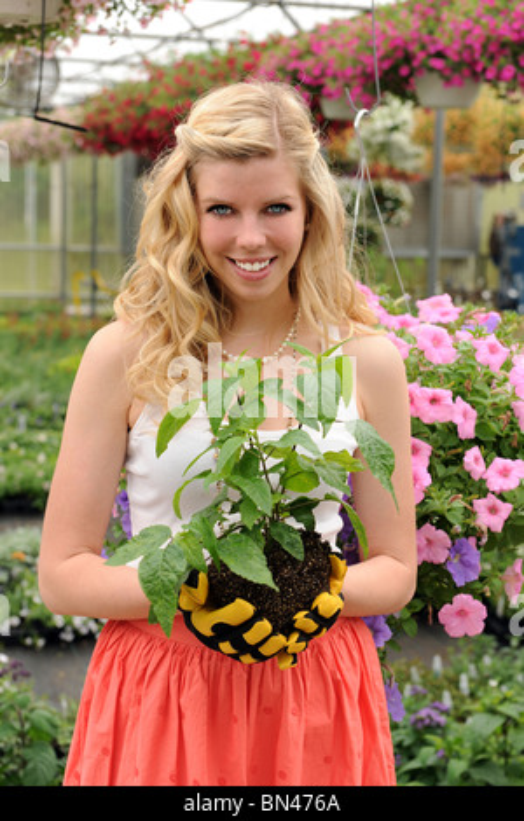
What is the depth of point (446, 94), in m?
4.156
